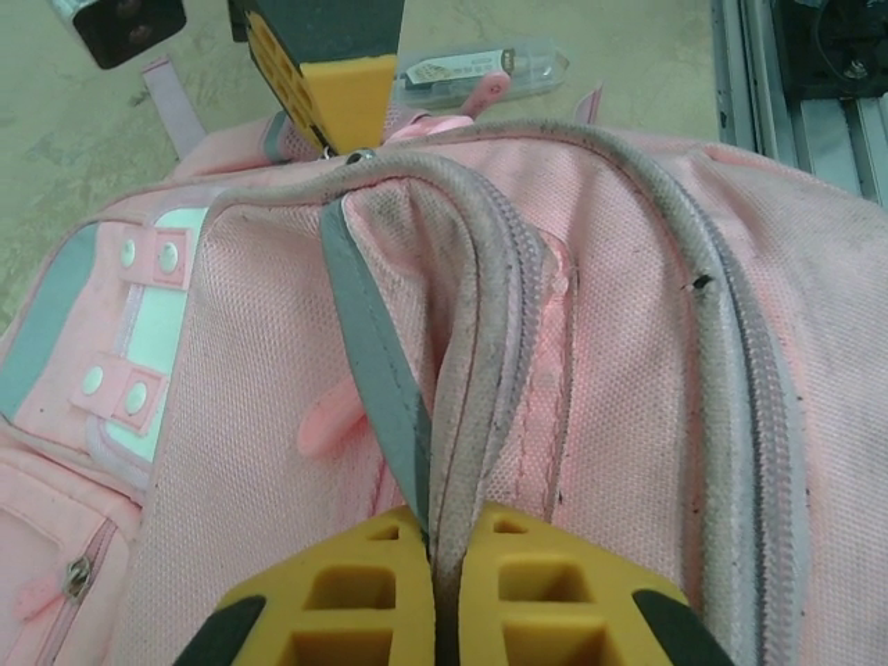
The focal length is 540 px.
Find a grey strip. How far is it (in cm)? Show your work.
Location: (368, 335)
Opposite edges: (356, 384), (408, 364)
Span in pixels = √((408 - 356)² + (384 - 364)²) = 56 px
Actual span ≈ 1.0 cm
Depth = focal length × actual span / span in pixels = 540 × 1.0 / 56 = 9.6 cm
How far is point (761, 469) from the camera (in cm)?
8.9
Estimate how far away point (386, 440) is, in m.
0.094
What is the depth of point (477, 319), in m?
0.090
